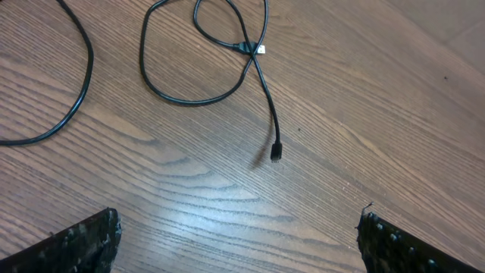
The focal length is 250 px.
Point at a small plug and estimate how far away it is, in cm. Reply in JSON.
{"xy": [276, 148], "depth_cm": 28.2}
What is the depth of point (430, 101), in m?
0.47
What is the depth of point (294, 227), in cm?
28.6
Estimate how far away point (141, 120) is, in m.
0.27
